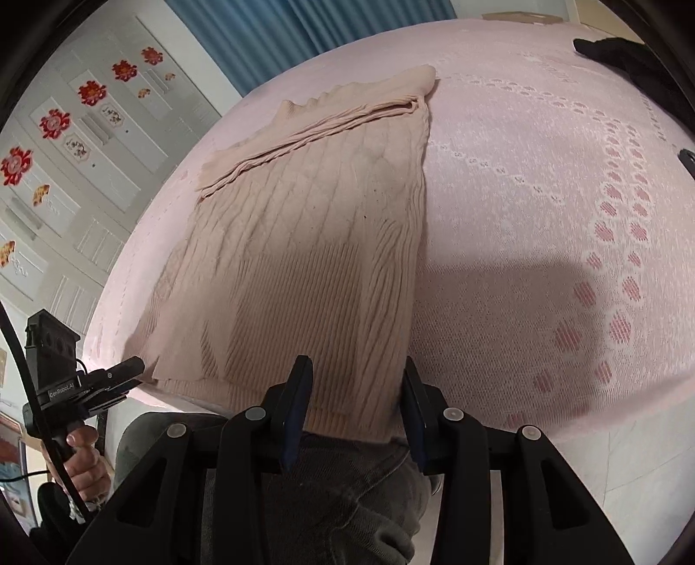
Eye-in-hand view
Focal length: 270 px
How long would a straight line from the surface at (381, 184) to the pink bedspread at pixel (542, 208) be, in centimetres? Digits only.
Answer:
12.1
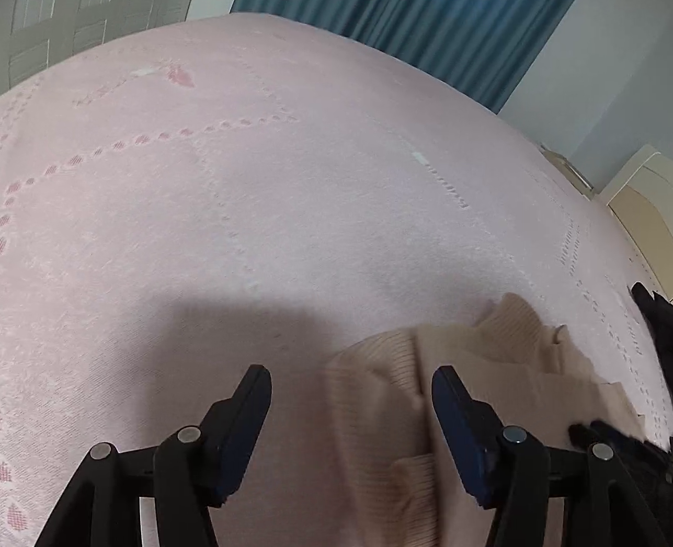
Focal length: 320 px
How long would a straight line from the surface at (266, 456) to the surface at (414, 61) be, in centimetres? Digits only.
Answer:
217.6
